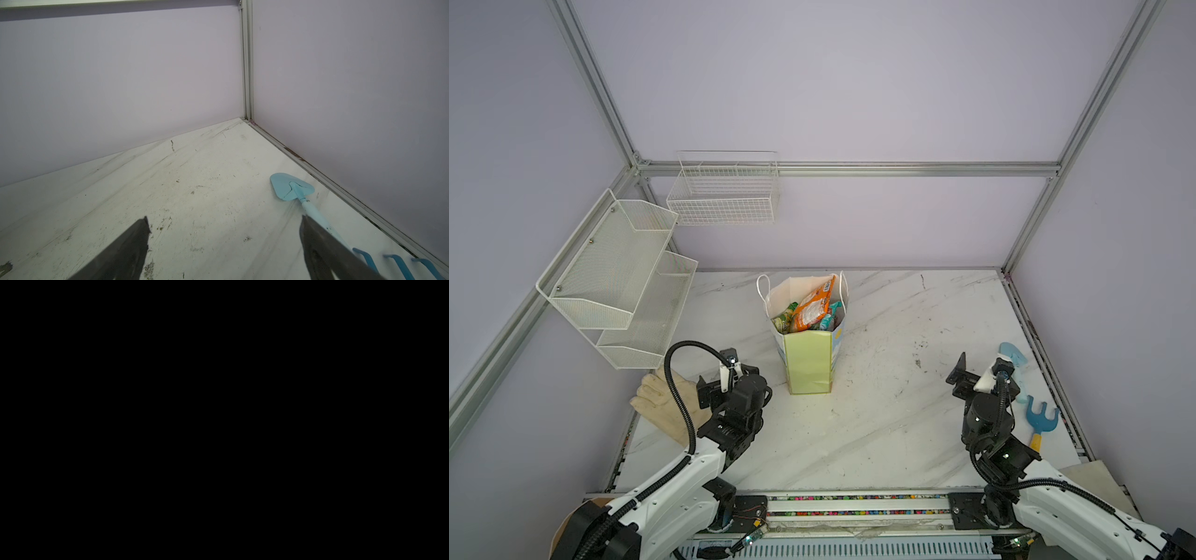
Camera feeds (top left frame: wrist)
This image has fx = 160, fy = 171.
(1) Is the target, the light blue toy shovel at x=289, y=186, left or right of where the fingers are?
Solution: right
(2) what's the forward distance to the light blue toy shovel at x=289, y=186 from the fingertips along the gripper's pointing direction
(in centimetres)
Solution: roughly 16.6 centimetres
